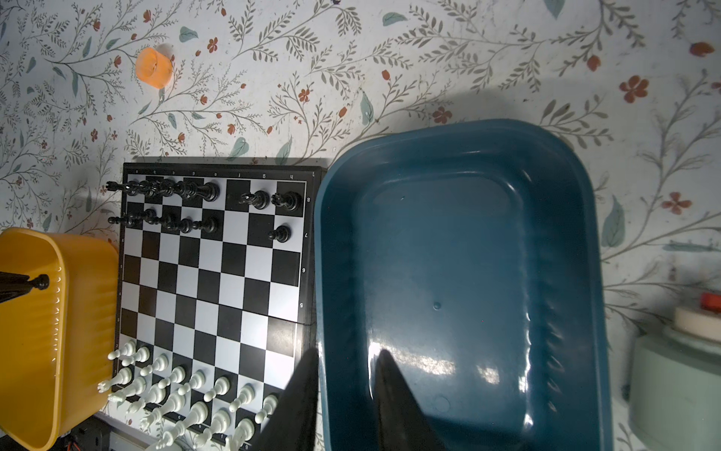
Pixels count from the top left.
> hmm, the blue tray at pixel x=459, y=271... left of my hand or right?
Right
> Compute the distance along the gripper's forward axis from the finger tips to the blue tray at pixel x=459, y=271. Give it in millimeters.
107 millimeters
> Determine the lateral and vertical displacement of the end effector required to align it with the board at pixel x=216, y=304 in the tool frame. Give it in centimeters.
14.1 centimeters left; 11.4 centimeters down
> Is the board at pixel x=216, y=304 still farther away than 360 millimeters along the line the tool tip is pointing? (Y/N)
N
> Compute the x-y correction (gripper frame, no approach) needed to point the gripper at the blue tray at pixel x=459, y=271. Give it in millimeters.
95 millimeters right; 44 millimeters down
